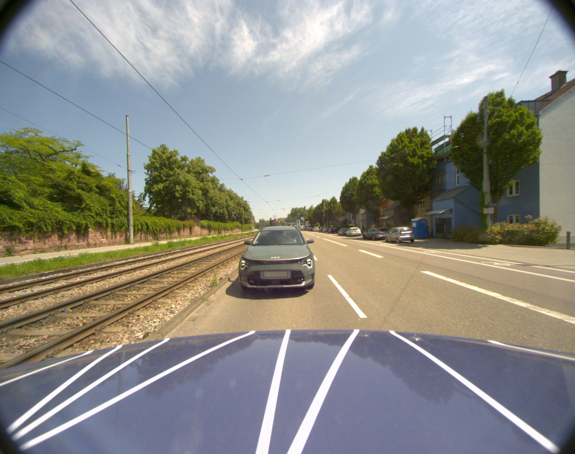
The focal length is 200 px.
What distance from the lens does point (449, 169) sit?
70.0 feet

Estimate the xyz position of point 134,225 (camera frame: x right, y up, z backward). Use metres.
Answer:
(-14.50, 0.36, -19.03)

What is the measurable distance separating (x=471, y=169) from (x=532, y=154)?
4.39 metres

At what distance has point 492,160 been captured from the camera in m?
13.8

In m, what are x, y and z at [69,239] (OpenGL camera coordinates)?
(-14.62, -0.72, -13.47)

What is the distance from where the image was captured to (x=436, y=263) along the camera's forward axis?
28.6 feet

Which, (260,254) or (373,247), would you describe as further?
(373,247)

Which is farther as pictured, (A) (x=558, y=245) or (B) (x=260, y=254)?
(A) (x=558, y=245)

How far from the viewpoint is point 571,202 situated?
47.5 ft

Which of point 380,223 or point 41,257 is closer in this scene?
point 41,257

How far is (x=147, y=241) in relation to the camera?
69.3 feet

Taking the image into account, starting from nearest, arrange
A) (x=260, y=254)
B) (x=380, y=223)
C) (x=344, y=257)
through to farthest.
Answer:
(x=260, y=254)
(x=344, y=257)
(x=380, y=223)

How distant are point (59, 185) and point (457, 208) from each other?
31.6m

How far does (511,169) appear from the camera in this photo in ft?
45.8

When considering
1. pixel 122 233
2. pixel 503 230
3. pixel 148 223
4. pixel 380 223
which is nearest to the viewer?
pixel 503 230

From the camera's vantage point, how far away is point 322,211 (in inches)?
2970

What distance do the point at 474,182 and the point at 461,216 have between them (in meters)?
3.96

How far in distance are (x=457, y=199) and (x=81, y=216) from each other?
30.4 metres

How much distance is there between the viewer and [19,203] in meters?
10.9

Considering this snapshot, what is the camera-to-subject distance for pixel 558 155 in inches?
569

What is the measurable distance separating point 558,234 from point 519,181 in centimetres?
448

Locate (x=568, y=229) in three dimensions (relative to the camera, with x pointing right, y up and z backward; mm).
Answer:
(20052, -15, -14476)

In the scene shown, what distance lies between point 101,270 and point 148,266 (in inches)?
69.8
